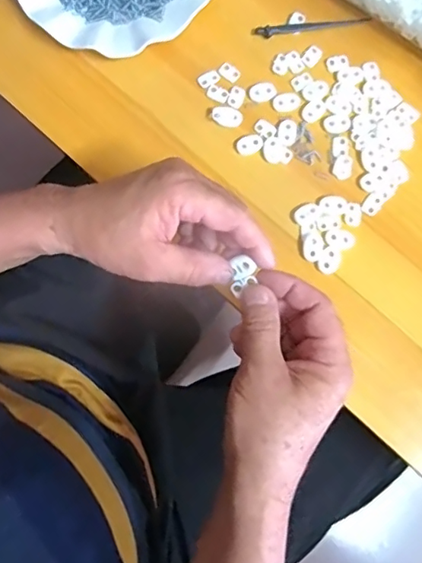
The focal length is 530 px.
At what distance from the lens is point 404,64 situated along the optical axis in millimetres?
470

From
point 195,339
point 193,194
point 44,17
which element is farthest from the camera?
point 195,339

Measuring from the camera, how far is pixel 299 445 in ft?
1.088

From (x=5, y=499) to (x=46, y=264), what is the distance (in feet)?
0.760

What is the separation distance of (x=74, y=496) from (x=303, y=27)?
420mm

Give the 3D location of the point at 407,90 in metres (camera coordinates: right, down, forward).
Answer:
(0.169, -0.167, 0.466)

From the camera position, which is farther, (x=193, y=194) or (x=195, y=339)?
(x=195, y=339)

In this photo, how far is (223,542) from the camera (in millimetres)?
336

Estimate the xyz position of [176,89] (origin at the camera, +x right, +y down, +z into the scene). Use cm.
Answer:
(-3.1, -17.0, 45.2)

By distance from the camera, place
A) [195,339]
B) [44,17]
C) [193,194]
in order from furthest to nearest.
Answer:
[195,339] → [44,17] → [193,194]

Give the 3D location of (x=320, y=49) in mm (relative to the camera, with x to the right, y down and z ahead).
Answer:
(96, -206, 463)

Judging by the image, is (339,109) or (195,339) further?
(195,339)

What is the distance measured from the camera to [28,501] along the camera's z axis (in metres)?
0.317

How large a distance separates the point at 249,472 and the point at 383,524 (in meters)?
0.783

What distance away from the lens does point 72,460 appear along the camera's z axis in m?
0.383

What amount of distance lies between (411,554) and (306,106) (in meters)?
0.814

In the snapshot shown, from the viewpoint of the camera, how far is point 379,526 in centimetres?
99.9

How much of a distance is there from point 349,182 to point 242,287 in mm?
158

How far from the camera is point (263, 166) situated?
45.1 centimetres

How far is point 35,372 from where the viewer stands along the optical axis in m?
0.466

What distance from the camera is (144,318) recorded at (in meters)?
0.512

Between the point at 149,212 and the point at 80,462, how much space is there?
195 millimetres

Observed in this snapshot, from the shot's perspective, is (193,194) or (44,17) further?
(44,17)
